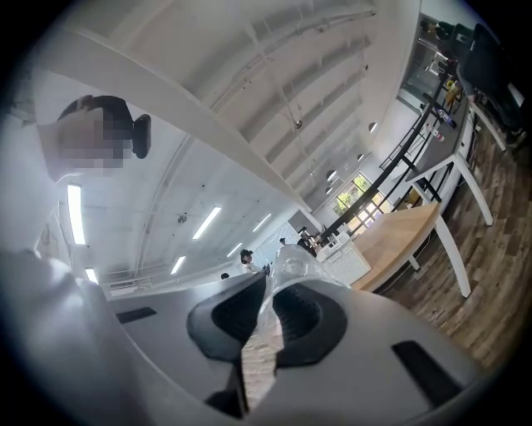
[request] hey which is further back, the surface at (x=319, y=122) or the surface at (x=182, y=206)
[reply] the surface at (x=319, y=122)
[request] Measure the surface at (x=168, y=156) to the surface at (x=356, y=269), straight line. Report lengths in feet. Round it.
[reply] roughly 9 feet
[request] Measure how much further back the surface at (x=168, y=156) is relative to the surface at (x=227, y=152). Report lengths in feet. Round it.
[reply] roughly 2 feet
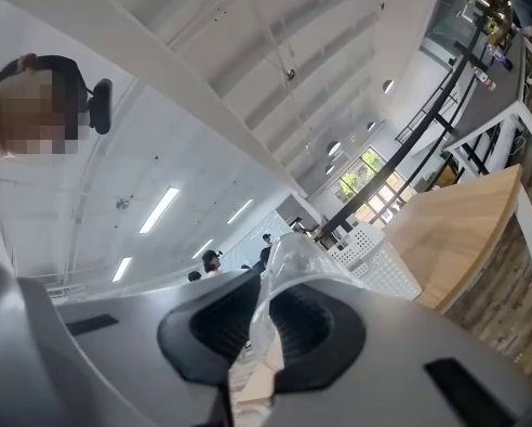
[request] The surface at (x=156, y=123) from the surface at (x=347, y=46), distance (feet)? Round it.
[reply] roughly 17 feet
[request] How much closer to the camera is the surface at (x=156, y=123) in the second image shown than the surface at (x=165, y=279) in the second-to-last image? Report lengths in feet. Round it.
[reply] 6 feet
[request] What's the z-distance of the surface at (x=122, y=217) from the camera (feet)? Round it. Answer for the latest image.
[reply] roughly 10 feet
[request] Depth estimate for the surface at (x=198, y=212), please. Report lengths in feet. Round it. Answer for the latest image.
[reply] roughly 17 feet
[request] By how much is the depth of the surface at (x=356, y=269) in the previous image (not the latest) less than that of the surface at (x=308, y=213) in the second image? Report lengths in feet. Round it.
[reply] 17 feet
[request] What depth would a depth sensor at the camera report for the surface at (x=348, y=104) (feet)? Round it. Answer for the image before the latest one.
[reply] roughly 13 feet
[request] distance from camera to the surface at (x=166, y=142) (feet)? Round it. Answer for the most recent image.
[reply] roughly 8 feet
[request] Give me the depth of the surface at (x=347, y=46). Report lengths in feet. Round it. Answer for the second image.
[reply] roughly 9 feet
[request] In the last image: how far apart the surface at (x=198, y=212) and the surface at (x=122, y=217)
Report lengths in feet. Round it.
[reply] roughly 8 feet
